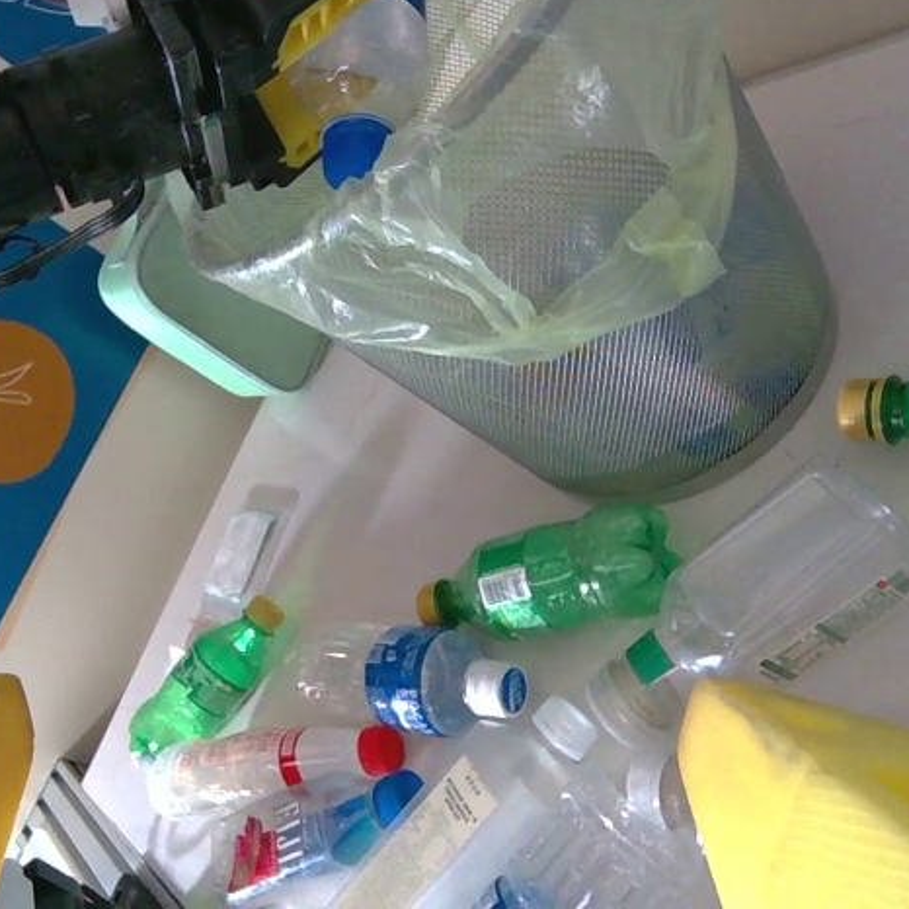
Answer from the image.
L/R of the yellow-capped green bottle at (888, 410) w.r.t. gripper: right
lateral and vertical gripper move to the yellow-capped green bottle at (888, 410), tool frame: right: 24 centimeters, then down: 7 centimeters
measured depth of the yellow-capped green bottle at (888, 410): 34 centimeters
